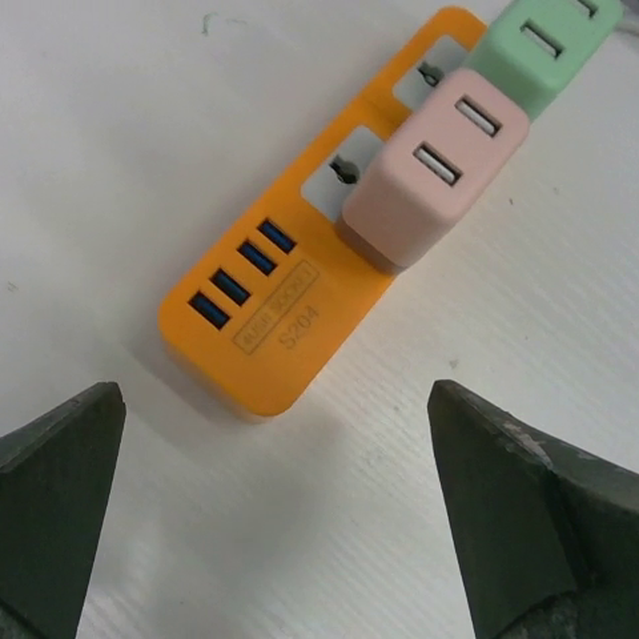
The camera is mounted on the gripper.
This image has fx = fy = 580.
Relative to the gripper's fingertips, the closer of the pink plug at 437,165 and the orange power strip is the orange power strip.
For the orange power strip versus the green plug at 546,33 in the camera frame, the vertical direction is down.
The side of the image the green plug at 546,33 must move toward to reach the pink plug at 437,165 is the left.
